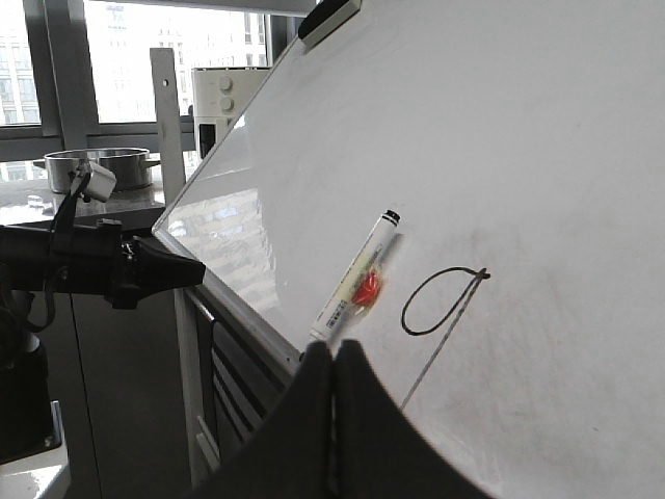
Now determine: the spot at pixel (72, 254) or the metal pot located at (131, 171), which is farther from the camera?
the metal pot located at (131, 171)
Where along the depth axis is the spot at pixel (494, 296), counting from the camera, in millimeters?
326 millimeters
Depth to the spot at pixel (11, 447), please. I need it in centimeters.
45.9 centimeters
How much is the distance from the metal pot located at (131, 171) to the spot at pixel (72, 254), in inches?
32.0 inches
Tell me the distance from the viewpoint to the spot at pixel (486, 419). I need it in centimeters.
28.6 centimeters
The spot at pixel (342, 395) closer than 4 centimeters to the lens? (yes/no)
no
